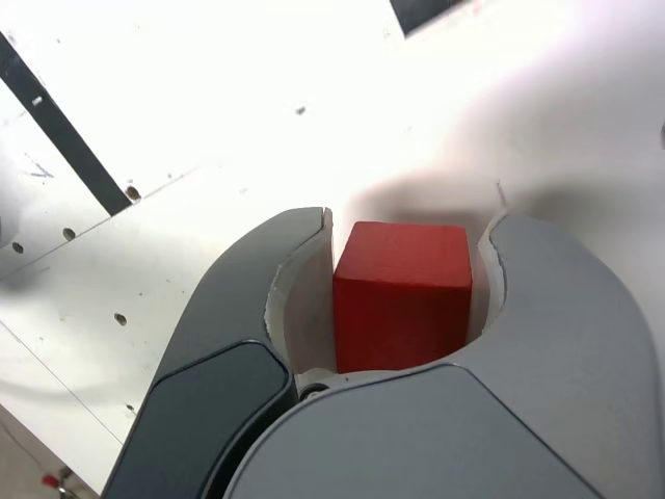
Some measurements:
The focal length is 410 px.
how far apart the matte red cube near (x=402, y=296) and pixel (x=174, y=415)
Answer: 6.8 centimetres
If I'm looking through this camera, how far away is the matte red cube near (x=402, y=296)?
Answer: 11.3 centimetres
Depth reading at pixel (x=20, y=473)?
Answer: 243.9 centimetres
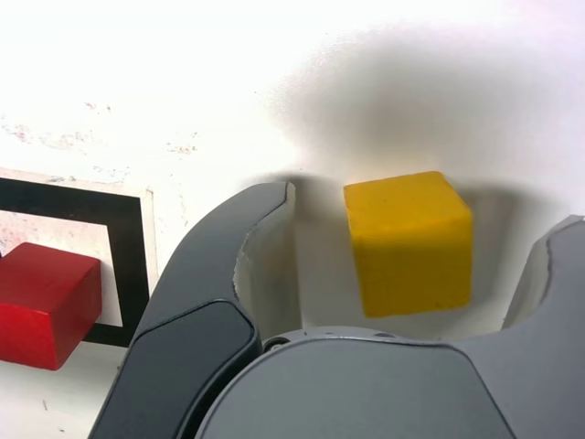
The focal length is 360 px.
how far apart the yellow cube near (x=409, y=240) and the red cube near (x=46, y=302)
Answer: 15.5 centimetres
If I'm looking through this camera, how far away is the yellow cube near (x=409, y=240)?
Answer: 12.1 centimetres
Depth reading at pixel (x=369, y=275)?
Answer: 12.8 centimetres
